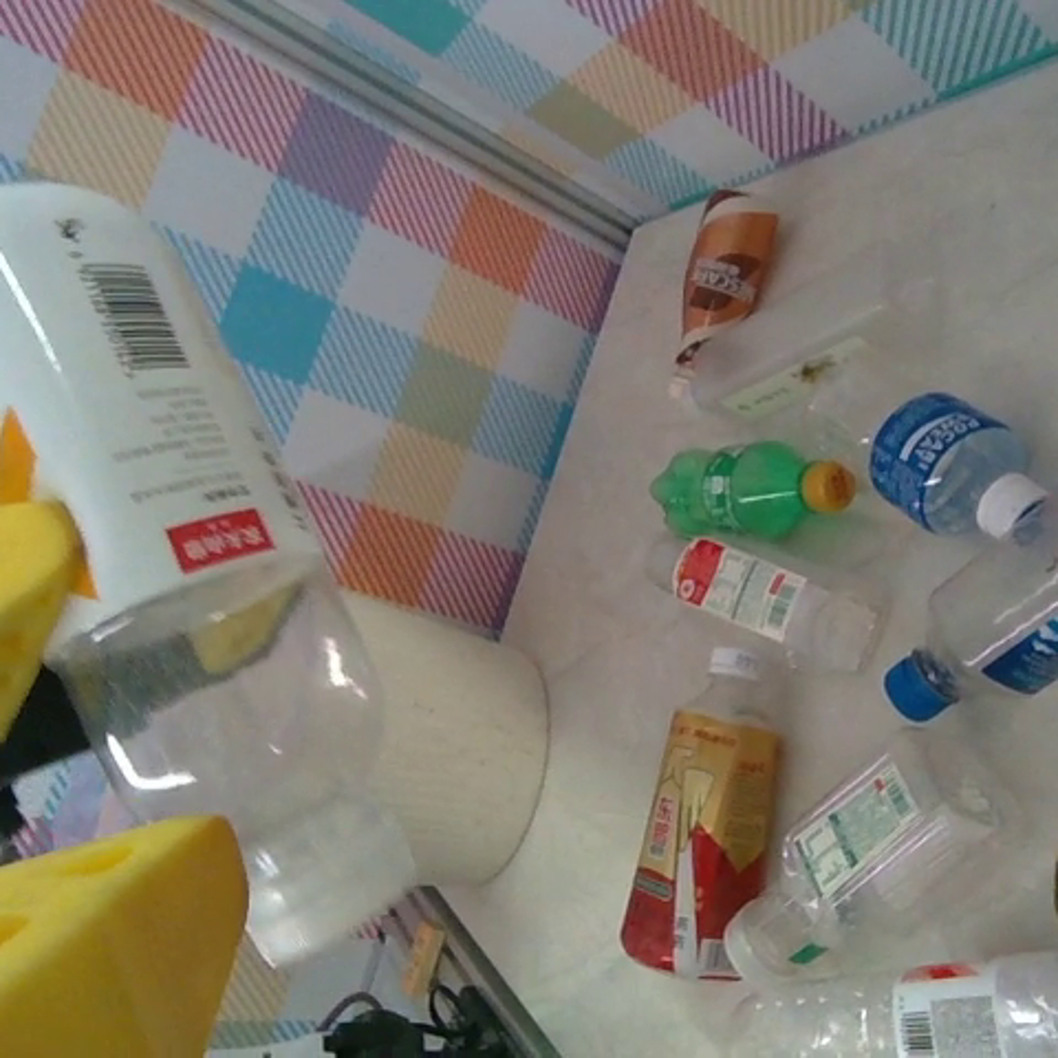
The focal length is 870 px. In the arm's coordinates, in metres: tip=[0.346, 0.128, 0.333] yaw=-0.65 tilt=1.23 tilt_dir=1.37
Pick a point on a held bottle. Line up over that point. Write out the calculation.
Held bottle: pixel (162, 422)
Going straight down, the gripper lands: right of the image
Error right in the image: about -0.105 m
Error up in the image: about 0.101 m
Image right, in the arm's axes = (cos(yaw), sin(yaw)) = (cos(-0.65), sin(-0.65)) = (0.796, -0.605)
Image up, in the arm's axes = (-sin(yaw), cos(yaw)) = (0.605, 0.796)
Move = error right * image right + error up * image up = -0.105 * (0.796, -0.605) + 0.101 * (0.605, 0.796) = (-0.022, 0.144) m
New position = tip + move = (0.346, 0.128) + (-0.022, 0.144) = (0.324, 0.272) m
Distance to move = sqrt((-0.022)^2 + 0.144^2) = 0.146 m
Lined up before the move (within 0.02 m)? 0.146 >= 0.02, so no
